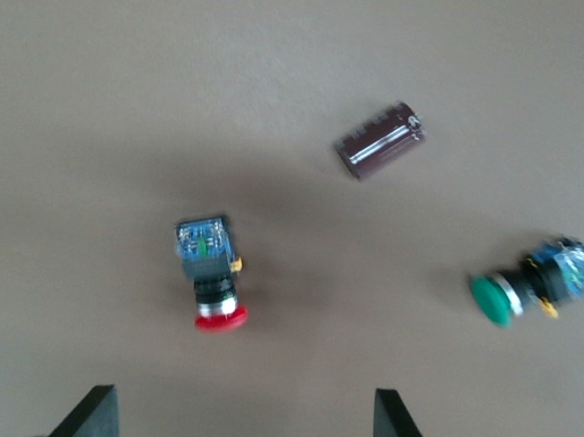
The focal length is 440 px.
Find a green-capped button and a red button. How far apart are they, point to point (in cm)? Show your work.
Green-capped button: pixel (530, 286), depth: about 30.3 cm
Red button: pixel (210, 277), depth: about 29.9 cm
Offset across the image: about 22.2 cm
Depth offset = 30.3 - 29.9 = 0.4 cm
Distance = sqrt(offset across the image^2 + depth offset^2) = sqrt(22.2^2 + 0.4^2) = 22.2 cm
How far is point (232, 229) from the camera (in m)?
0.319
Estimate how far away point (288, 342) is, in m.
0.341
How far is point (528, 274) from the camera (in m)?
0.307
